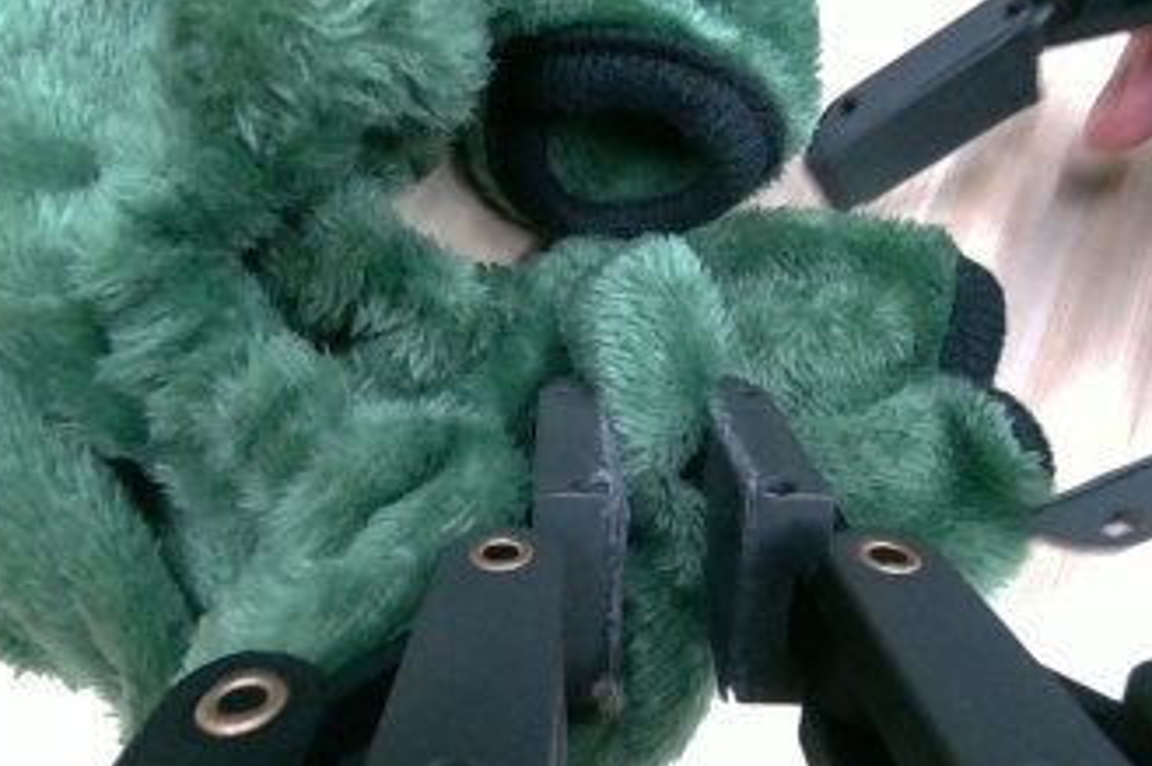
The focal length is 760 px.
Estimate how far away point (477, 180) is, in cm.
13.6
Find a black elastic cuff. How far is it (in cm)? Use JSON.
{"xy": [579, 75], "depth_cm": 10.7}
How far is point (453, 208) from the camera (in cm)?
13.8
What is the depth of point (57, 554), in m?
0.088
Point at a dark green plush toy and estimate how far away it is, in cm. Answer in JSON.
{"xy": [187, 431], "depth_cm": 8.8}
